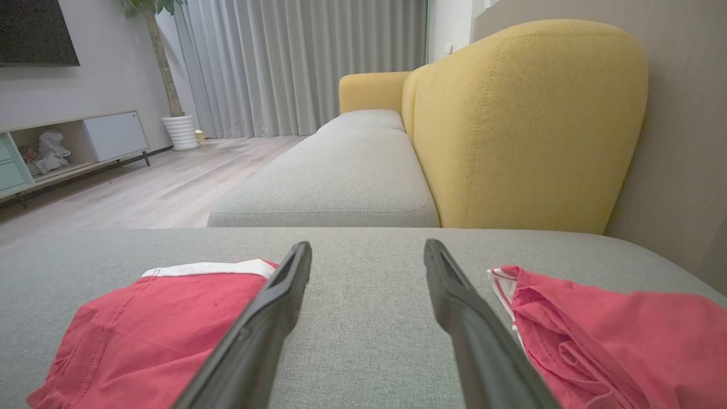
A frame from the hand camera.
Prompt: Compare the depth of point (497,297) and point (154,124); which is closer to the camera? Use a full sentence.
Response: Of point (154,124) and point (497,297), the one nearer the lens is point (497,297).

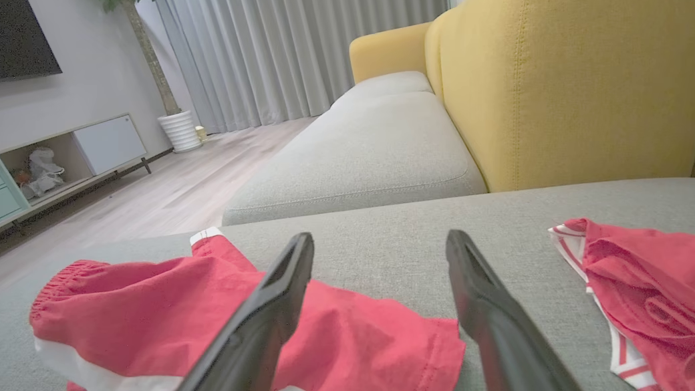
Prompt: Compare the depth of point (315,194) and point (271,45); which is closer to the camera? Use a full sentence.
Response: Of point (271,45) and point (315,194), the one nearer the lens is point (315,194).

